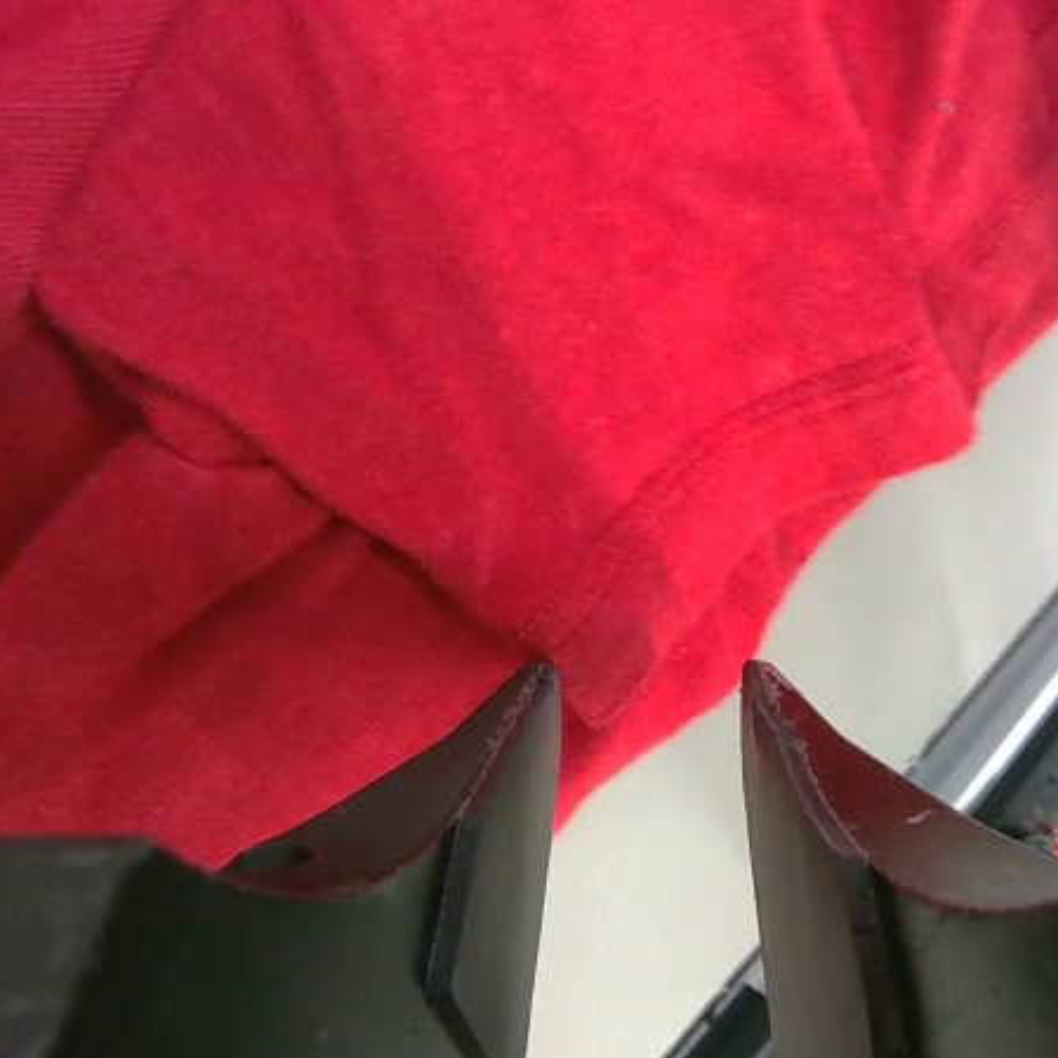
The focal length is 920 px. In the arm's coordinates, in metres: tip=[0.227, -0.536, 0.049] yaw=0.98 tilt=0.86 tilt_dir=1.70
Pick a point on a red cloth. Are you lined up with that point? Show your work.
Red cloth: at (354, 354)
Spot straight below the gripper: (615, 669)
Error right in the image ≈ -0.036 m
Error up in the image ≈ 0.054 m
Image right, in the arm's axes = (cos(yaw), sin(yaw)) = (cos(0.98), sin(0.98)) = (0.557, 0.830)
Image up, in the arm's axes = (-sin(yaw), cos(yaw)) = (-0.830, 0.557)
Move = error right × image right + error up × image up = -0.036 × (0.557, 0.830) + 0.054 × (-0.830, 0.557) = (-0.065, 0.000) m
New position = tip + move = (0.227, -0.536) + (-0.065, 0.000) = (0.162, -0.536) m
Distance to move = √((-0.065)² + 0.000²) = 0.065 m
Lined up (within 0.02 m)? 0.065 ≥ 0.02, so no
